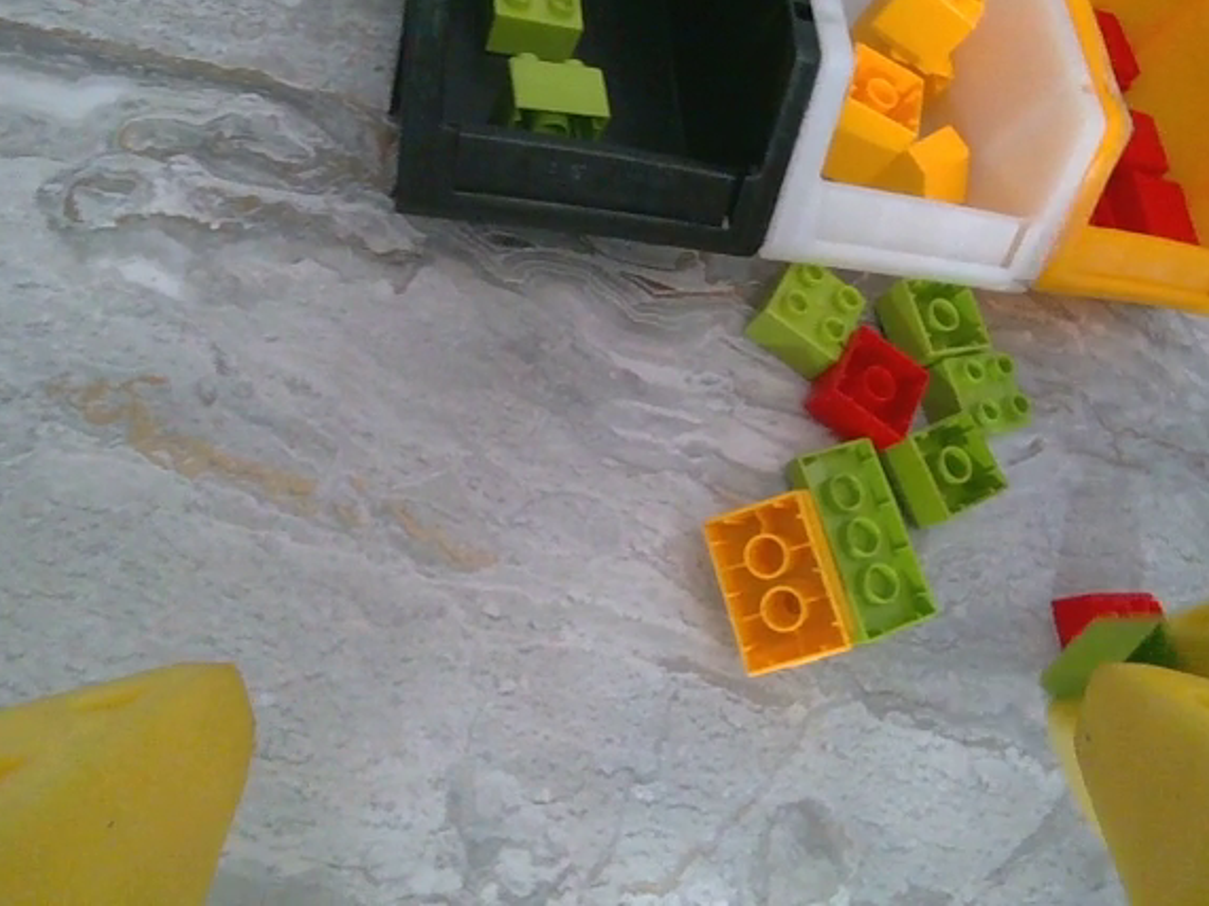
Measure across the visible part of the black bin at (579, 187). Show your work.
Physical size ~ 12.1 cm
Edges: (403, 27), (814, 80)
Size in the image = sqrt((814 - 403)**2 + (80 - 27)**2) = 414 px
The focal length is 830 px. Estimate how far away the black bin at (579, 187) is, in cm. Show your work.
Depth = focal length * physical size / size in the image = 830 * 12.1 / 414 = 24.3 cm
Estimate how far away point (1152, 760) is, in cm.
8.0
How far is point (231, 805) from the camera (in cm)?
9.2
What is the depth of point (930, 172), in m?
0.323
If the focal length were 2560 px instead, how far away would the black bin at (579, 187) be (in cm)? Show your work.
Depth = focal length * physical size / size in the image = 2560 * 12.1 / 414 = 74.8 cm
